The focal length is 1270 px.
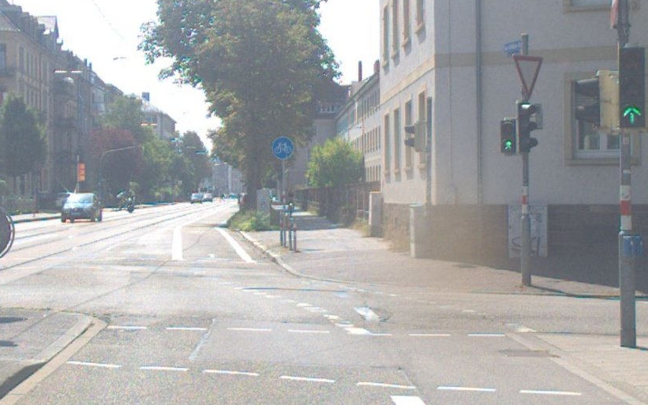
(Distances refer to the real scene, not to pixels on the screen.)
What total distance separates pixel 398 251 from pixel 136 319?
14.7m

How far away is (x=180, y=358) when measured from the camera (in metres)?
12.1

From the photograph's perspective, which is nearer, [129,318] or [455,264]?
[129,318]

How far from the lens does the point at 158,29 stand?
211ft

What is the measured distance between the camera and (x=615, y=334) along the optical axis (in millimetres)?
14580

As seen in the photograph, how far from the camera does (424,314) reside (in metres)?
16.7

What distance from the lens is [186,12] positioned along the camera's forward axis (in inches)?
2742

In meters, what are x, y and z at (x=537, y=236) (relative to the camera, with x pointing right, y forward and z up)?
(4.36, 26.14, -0.65)

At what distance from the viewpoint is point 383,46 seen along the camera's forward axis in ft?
124

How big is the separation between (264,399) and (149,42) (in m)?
55.7

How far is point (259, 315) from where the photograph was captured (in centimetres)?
1619

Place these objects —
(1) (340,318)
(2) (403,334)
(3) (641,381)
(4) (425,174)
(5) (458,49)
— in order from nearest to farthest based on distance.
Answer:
(3) (641,381), (2) (403,334), (1) (340,318), (5) (458,49), (4) (425,174)

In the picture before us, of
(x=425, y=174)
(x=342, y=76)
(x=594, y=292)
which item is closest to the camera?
(x=594, y=292)

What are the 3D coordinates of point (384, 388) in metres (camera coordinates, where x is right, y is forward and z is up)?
(0.50, 10.56, -1.47)

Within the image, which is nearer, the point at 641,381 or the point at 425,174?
the point at 641,381

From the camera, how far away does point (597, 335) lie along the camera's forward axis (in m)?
14.5

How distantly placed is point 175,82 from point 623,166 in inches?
1812

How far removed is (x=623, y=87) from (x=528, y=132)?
207 centimetres

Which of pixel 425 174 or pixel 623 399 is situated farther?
pixel 425 174

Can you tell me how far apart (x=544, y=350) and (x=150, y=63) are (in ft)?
174

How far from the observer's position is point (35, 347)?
1235 centimetres

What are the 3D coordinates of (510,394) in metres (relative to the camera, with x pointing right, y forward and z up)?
(1.51, 10.37, -1.48)

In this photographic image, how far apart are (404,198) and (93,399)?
78.9 ft
